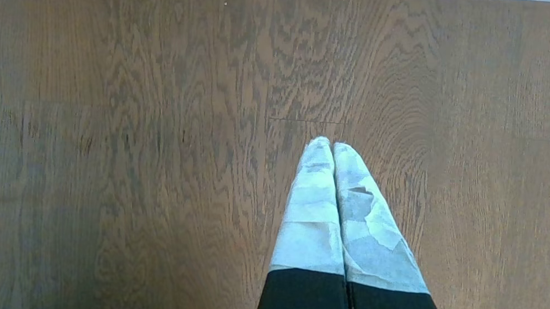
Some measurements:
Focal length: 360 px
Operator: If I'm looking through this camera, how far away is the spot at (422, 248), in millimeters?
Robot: 564
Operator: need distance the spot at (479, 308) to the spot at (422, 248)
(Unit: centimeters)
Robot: 14.3
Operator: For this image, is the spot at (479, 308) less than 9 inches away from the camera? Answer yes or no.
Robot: no
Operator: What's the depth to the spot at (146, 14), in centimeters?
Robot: 58.6
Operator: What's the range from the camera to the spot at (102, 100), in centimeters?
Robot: 59.0
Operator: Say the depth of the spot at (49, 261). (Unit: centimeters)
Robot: 59.4
